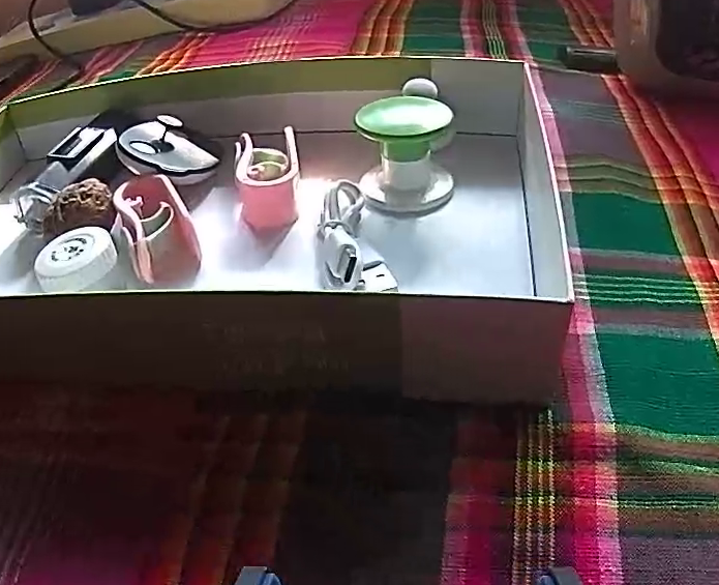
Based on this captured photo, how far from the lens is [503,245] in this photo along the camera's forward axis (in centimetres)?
20.2

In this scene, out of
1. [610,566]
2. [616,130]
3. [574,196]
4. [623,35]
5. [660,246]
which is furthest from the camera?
[623,35]

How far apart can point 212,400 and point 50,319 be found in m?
0.05

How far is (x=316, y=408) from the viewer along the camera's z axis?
0.520 feet

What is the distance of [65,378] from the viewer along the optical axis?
0.17m

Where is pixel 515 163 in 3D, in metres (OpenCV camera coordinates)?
(0.060, -0.052, 0.241)

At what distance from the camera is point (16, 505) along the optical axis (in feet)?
0.47

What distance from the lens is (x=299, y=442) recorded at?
0.496 feet

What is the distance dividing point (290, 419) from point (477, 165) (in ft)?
0.43

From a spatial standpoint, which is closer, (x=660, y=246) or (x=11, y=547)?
(x=11, y=547)

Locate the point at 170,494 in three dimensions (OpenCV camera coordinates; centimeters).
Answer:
(-4.6, 4.7, 14.3)

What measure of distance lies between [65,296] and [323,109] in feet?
0.49

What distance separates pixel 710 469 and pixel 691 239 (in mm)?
101

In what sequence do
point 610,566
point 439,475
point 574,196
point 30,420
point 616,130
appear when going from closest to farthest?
point 610,566
point 439,475
point 30,420
point 574,196
point 616,130

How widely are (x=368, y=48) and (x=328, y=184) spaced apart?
171mm

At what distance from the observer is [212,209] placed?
232 mm

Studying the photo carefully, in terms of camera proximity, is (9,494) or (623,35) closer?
(9,494)

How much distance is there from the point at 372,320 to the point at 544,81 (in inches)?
9.18

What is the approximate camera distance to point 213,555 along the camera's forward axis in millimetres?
129

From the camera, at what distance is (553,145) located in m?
0.26

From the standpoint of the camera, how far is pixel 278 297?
13.8cm

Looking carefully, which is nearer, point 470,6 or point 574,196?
point 574,196

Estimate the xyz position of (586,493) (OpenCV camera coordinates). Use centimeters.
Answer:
(5.2, 4.4, 13.3)
